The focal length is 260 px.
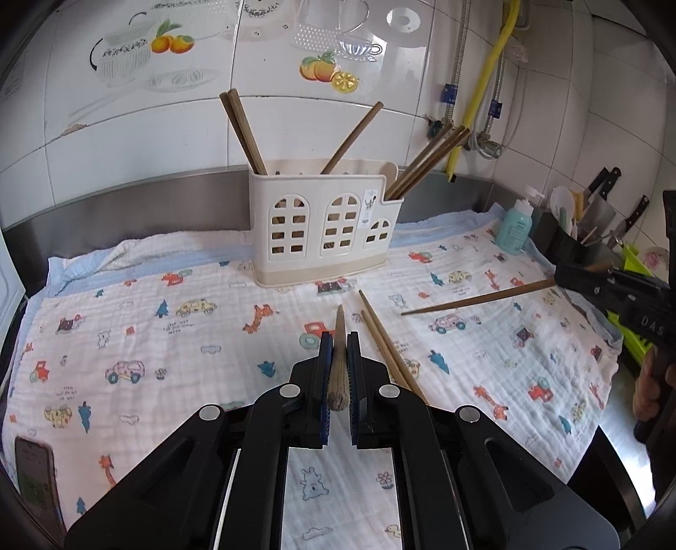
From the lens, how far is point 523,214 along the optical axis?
0.458m

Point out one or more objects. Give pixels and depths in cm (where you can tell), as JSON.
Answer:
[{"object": "phone", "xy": [36, 478]}, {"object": "cartoon-print cloth", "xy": [169, 339], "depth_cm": 22.4}, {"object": "knife block", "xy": [592, 237]}, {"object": "cream utensil holder", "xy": [321, 229], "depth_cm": 29.2}, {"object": "green rack", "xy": [634, 339]}, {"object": "brown chopstick", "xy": [338, 372]}]

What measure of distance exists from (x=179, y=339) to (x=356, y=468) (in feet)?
0.681

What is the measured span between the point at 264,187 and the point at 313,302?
0.466 feet

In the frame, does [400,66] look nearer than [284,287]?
No

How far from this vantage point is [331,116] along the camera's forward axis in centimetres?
36.2

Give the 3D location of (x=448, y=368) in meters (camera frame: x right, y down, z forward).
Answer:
(0.114, 0.100, 0.248)

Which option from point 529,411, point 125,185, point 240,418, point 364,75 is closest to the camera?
point 240,418

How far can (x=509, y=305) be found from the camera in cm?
35.0

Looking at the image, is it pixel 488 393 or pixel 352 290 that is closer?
pixel 488 393

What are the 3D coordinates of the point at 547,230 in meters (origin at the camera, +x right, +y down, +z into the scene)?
(0.497, -0.103, 0.477)

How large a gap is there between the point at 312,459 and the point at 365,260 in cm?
26.0

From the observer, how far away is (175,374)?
0.196 m

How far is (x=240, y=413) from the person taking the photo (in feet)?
0.222

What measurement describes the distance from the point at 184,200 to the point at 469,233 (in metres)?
0.564

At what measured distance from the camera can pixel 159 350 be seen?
21.0 cm

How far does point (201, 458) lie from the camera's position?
43 millimetres

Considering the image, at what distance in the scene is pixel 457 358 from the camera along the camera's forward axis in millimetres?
261
